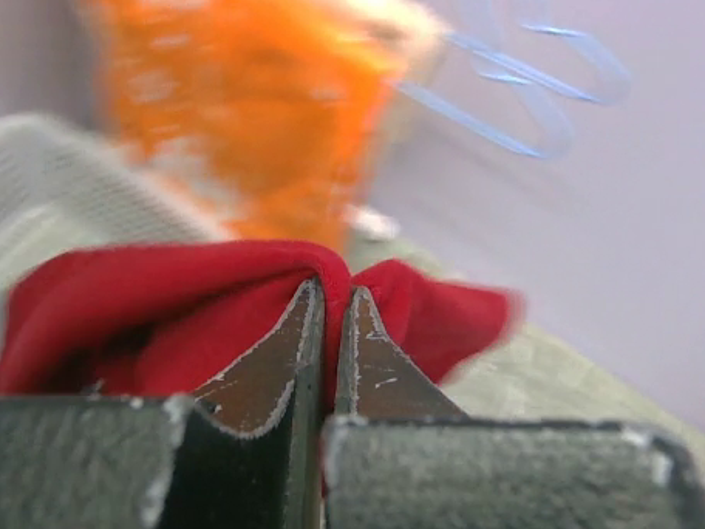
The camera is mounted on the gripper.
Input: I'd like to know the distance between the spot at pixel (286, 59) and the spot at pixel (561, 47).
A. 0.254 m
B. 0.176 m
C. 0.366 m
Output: A. 0.254 m
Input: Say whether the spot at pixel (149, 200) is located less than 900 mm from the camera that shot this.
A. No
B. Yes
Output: B. Yes
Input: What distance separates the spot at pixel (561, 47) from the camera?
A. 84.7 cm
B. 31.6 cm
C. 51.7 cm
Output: C. 51.7 cm
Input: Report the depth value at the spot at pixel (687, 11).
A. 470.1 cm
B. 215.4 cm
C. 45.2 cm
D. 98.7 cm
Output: C. 45.2 cm
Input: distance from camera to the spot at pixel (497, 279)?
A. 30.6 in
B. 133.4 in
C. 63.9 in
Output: A. 30.6 in
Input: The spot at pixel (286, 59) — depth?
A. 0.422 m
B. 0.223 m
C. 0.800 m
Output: A. 0.422 m
